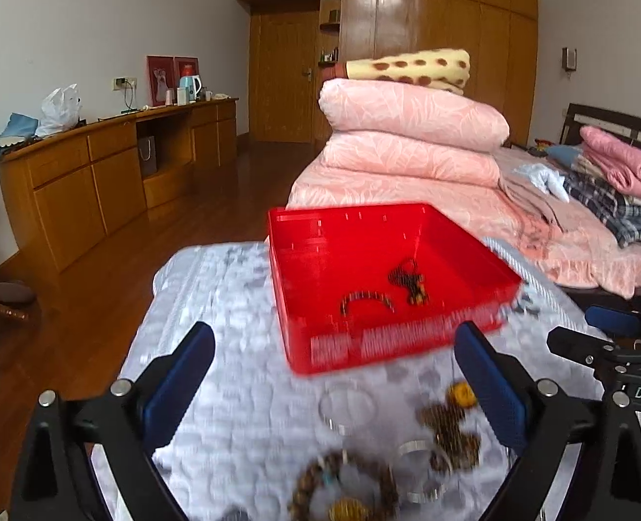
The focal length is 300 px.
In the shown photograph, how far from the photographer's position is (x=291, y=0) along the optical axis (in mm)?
2837

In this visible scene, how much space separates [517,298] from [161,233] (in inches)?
64.65

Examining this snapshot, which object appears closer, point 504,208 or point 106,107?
point 504,208

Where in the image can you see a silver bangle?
[348, 406]

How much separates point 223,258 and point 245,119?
3960 millimetres

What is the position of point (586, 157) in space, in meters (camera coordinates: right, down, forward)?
(1.140, -0.426, 0.872)

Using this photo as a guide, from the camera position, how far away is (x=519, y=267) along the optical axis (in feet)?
1.341

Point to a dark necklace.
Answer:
(409, 282)

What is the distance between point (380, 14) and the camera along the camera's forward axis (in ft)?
8.032

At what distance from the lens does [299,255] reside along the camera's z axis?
16.99 inches

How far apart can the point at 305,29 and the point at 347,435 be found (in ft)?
13.828

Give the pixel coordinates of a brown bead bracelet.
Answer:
[343,497]

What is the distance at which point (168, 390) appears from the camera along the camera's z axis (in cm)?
7.4

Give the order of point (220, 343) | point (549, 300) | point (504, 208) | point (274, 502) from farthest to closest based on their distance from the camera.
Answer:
point (504, 208) > point (549, 300) > point (220, 343) > point (274, 502)

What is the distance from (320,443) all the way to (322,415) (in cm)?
2.6

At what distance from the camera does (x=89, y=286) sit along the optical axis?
3.478 feet

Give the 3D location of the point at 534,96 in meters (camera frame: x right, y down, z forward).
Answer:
(2.482, -1.880, 2.497)

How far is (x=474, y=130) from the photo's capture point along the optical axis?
82.8 cm

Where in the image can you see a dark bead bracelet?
[366,302]

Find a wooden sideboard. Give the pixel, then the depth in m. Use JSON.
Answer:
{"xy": [87, 181], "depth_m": 1.136}

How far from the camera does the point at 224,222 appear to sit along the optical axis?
1671 millimetres

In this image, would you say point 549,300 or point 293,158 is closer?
point 549,300

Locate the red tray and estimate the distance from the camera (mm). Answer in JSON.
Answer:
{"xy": [294, 265], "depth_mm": 412}
